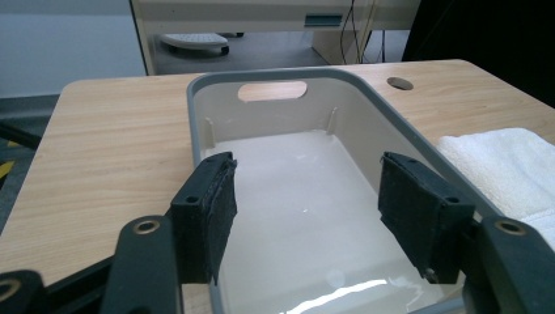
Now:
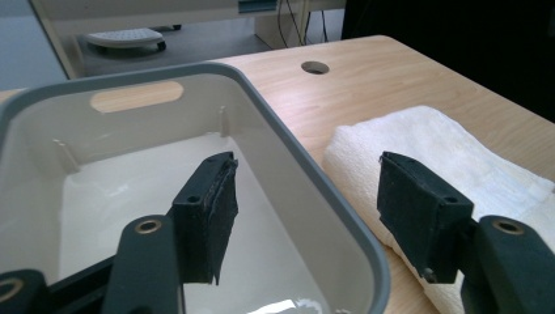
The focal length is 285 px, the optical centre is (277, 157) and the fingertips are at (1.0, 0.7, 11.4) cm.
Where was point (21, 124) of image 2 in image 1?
[196, 102]
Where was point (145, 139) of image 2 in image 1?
[266, 128]
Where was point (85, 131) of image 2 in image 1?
[227, 114]
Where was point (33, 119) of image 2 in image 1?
[200, 100]
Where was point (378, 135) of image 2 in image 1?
[484, 148]
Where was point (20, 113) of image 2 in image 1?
[196, 93]
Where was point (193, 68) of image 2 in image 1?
[319, 72]
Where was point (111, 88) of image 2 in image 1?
[255, 81]
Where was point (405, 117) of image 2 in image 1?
[505, 135]
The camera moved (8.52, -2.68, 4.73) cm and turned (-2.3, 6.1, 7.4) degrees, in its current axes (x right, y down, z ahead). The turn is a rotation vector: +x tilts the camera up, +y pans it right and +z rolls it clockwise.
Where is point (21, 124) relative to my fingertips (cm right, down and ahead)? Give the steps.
In image 1: (196, 102)
Lens distortion: small
Without the rotation = (196, 102) rotated by (2.3, -6.1, -7.4) degrees = (154, 101)
Parallax in x = 154 - 21 = 133 px
Pixels from centre = 154 - 277 = -123 px
Depth = (focal length * move right - pixels from centre * move ahead) / parallax = (285 * 8.52 - (-123) * 4.73) / 133 = (2428.2 - (-581.79)) / 133 = 3009.99 / 133 = 22.6 cm
Right of the camera ≈ -20.5 cm
Down from the camera ≈ -2.6 cm
Offset = (right, down, depth) - fingertips = (-20.5, -2.6, 22.6) - (1.0, 0.7, 11.4) = (-21.5, -3.3, 11.2) cm
Between the fingers? no
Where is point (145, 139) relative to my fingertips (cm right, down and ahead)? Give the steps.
In image 1: (266, 128)
Lens distortion: small
Without the rotation = (266, 128) rotated by (2.3, -6.1, -7.4) degrees = (231, 120)
Parallax in x = 231 - 145 = 86 px
Pixels from centre = 231 - 277 = -46 px
Depth = (focal length * move right - pixels from centre * move ahead) / parallax = (285 * 8.52 - (-46) * 4.73) / 86 = (2428.2 - (-217.58)) / 86 = 2645.78 / 86 = 30.8 cm
Right of the camera = (x - centre x) * depth / focal length = (145 - 277) * 30.8 / 285 = -14.3 cm
Down from the camera = (y - centre y) * depth / focal length = (139 - 157) * 30.8 / 285 = -1.9 cm
Offset = (right, down, depth) - fingertips = (-14.3, -1.9, 30.8) - (1.0, 0.7, 11.4) = (-15.3, -2.6, 19.4) cm
Between the fingers? no
